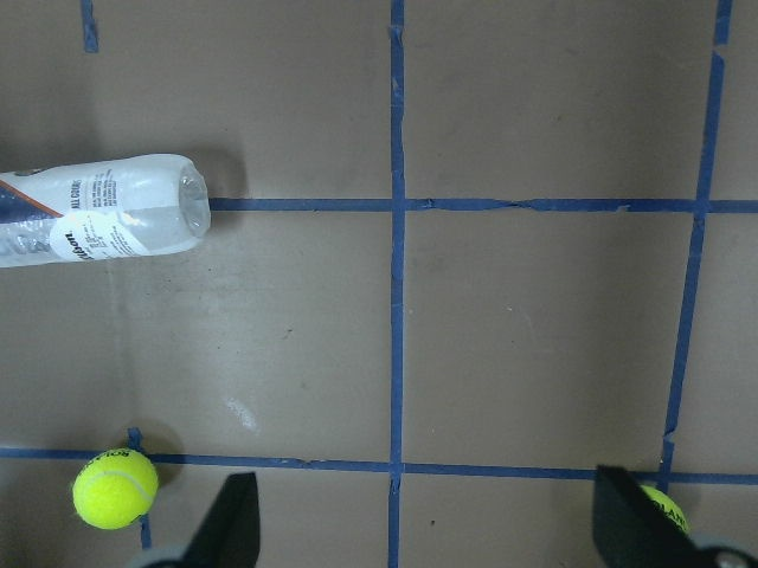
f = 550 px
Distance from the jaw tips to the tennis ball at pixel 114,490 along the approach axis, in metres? 0.288 m.
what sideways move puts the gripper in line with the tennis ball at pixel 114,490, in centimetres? 23.8 cm to the left.
